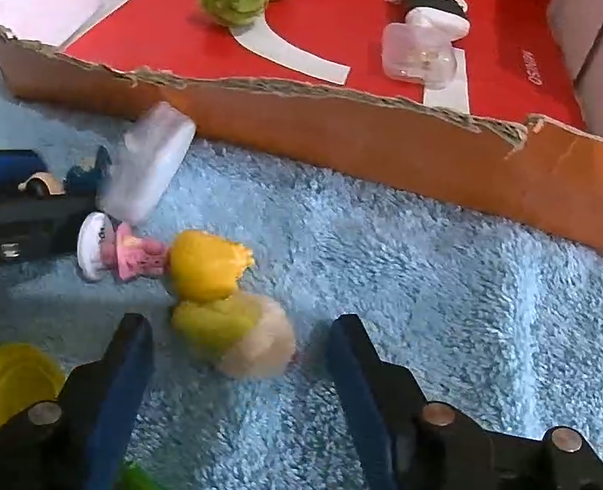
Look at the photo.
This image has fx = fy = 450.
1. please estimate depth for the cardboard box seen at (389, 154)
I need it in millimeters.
Estimated at 135 mm.
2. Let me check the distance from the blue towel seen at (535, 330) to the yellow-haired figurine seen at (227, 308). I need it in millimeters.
They're about 96 mm apart.
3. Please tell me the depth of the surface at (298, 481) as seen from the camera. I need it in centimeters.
That's 10.4 cm.
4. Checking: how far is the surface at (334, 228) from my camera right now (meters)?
It's roughly 0.145 m from the lens.
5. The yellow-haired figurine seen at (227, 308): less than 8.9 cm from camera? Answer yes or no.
No
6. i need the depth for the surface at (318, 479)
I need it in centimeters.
Depth: 10.5 cm.
